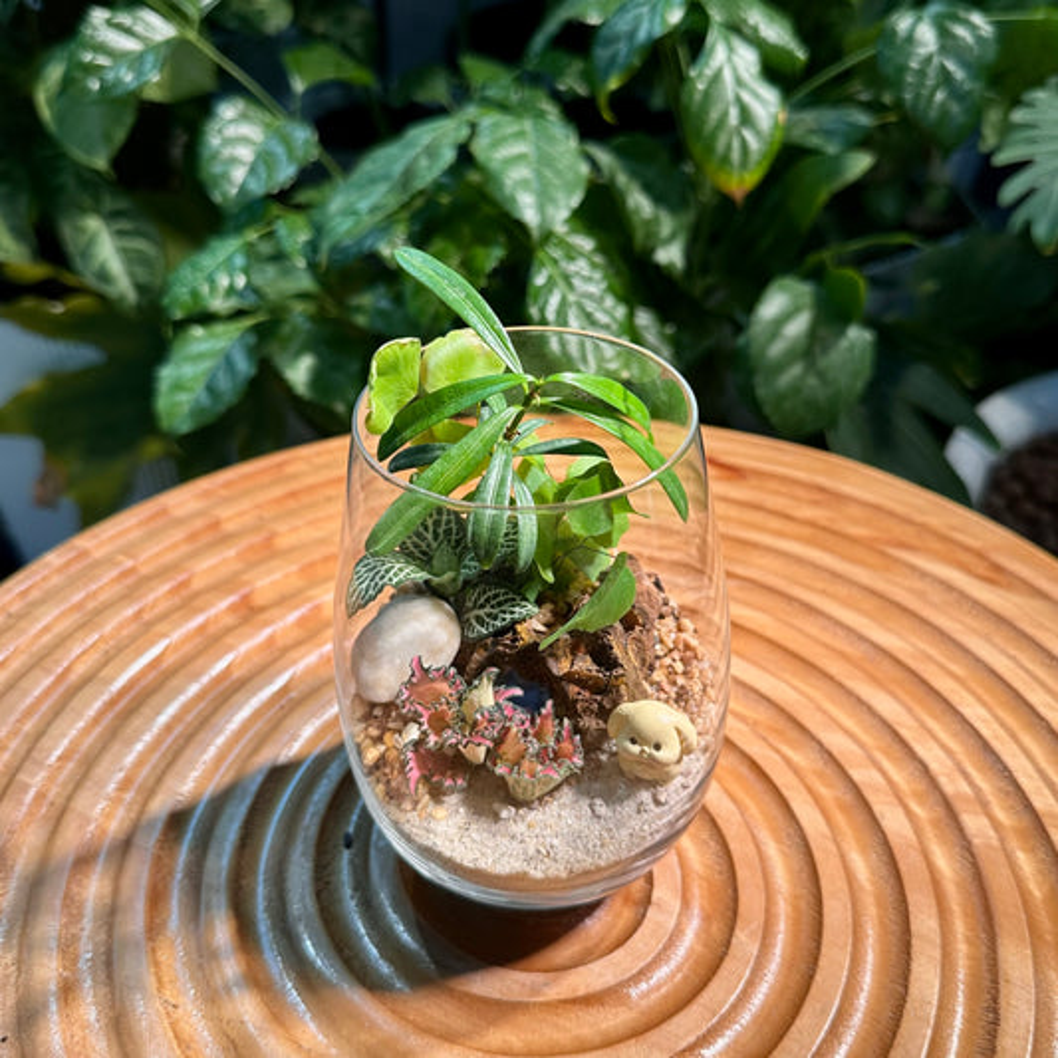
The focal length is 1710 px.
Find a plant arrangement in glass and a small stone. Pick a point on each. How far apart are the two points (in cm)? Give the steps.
Plant arrangement in glass: pixel (527, 606), depth: about 38.0 cm
Small stone: pixel (403, 644), depth: about 38.2 cm
Difference across the image: about 2.9 cm
Depth difference = 38.2 - 38.0 = 0.2 cm
Distance = sqrt(difference across the image^2 + depth difference^2) = sqrt(2.9^2 + 0.2^2) = 2.9 cm
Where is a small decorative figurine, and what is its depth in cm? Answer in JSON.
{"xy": [652, 739], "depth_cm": 37.6}
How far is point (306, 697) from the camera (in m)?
0.482
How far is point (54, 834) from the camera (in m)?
0.435
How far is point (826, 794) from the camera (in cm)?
44.8
